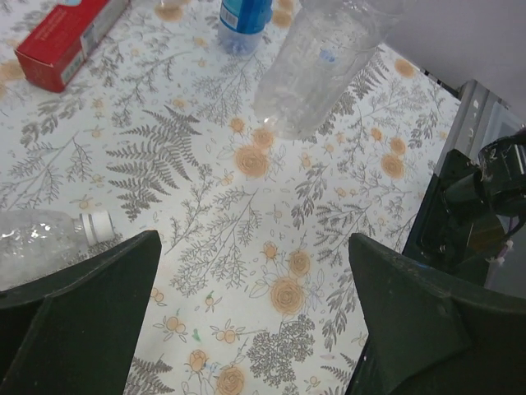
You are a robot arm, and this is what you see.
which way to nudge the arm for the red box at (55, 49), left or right left
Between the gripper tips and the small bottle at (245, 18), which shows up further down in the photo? The gripper tips
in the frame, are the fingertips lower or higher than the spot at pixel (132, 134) Lower
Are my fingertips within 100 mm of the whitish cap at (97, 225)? No
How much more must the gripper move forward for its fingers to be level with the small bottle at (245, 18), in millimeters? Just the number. 361
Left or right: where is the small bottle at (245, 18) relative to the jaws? left
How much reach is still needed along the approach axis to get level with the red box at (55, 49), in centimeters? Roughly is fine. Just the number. 26
